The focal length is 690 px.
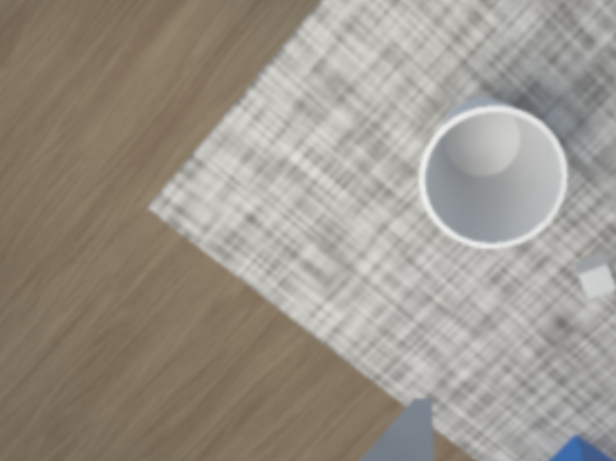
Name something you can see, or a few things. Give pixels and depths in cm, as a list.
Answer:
- cup [491,175]: 47.0 cm
- cube [594,276]: 46.5 cm

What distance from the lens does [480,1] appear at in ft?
1.430

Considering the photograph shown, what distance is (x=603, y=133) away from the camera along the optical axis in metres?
0.450

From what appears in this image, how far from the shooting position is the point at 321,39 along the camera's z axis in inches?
18.27

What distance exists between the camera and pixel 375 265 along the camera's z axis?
51.5 cm

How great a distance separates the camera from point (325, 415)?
5.160ft

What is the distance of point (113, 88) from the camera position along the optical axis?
54.70 inches

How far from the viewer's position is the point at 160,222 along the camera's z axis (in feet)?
4.830
